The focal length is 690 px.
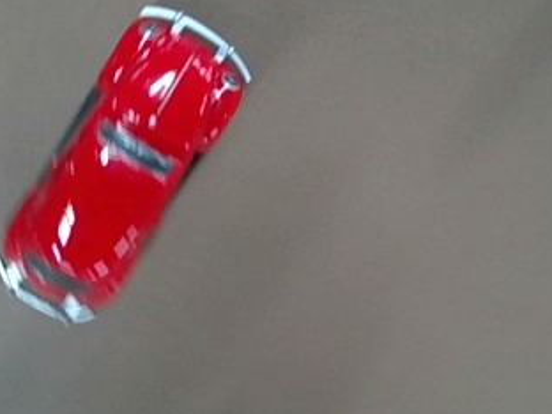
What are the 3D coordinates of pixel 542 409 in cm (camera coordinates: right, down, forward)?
(11.1, 8.5, 30.2)

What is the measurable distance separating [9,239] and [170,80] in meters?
0.080

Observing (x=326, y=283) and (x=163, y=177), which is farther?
(x=326, y=283)

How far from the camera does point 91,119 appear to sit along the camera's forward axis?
0.219m

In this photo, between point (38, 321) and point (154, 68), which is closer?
point (154, 68)

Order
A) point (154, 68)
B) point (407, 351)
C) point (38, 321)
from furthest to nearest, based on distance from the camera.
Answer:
point (407, 351) > point (38, 321) > point (154, 68)

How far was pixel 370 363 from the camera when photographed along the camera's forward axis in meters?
0.285

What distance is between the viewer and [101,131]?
215 millimetres

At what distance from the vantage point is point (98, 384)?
27.3 cm

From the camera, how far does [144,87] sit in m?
0.215

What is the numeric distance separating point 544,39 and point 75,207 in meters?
0.175

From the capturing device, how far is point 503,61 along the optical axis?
0.833 feet

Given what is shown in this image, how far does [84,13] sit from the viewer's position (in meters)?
0.229

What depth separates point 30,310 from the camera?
26.0 centimetres

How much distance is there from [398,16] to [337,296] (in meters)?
0.108

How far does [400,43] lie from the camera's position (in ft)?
0.810

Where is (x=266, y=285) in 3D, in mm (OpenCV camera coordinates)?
(-4, 31, 269)

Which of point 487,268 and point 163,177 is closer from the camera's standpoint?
point 163,177

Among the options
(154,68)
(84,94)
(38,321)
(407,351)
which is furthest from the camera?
(407,351)

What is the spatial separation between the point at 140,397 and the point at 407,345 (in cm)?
11.0

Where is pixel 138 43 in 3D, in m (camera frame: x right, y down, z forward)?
(-0.044, -0.053, 0.217)

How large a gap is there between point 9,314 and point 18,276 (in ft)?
0.106

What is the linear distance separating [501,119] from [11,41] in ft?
0.585
